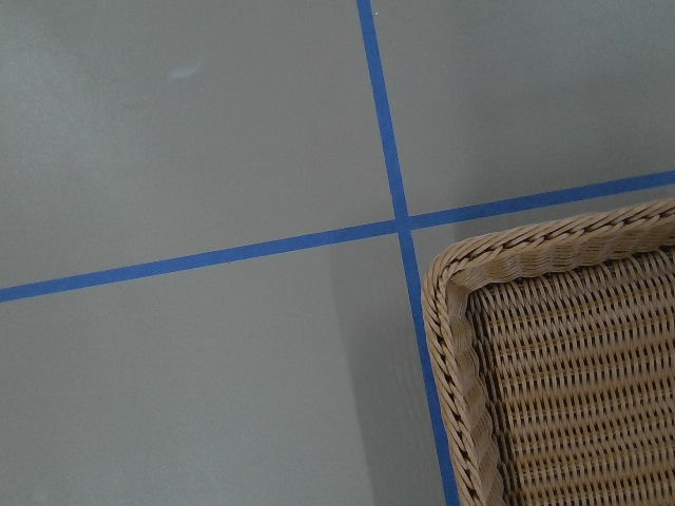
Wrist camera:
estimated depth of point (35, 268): 37.5 centimetres
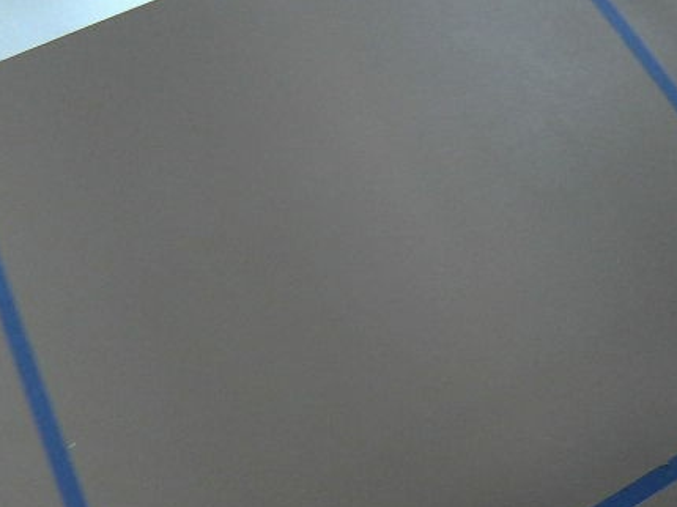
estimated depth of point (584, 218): 41.7 centimetres
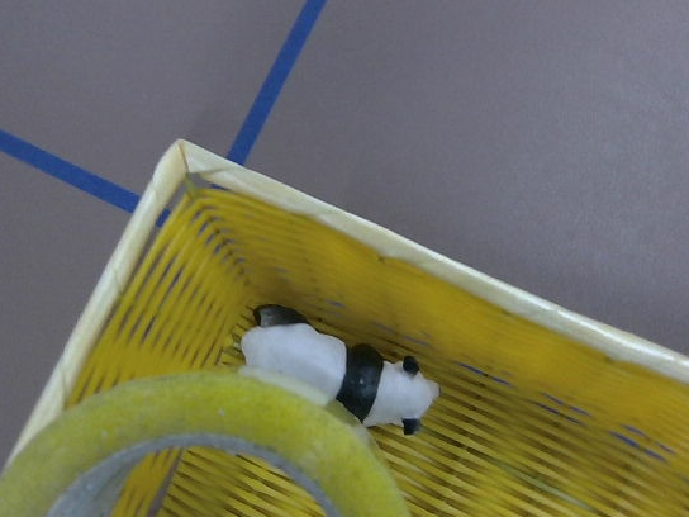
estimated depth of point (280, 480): 25.9 centimetres
